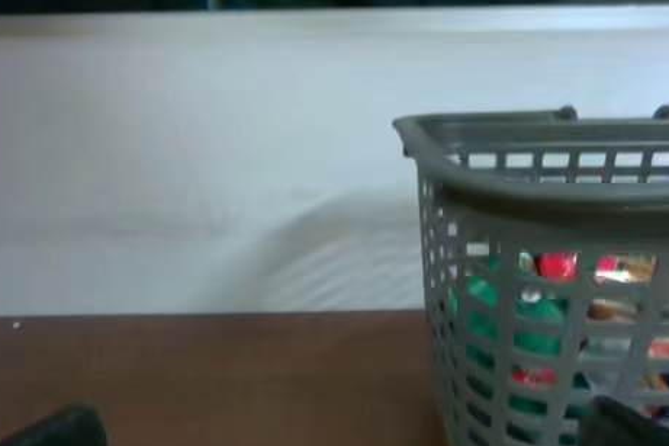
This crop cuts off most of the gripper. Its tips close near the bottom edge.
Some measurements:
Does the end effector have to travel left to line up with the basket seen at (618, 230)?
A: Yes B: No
B
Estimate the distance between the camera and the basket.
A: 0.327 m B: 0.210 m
B
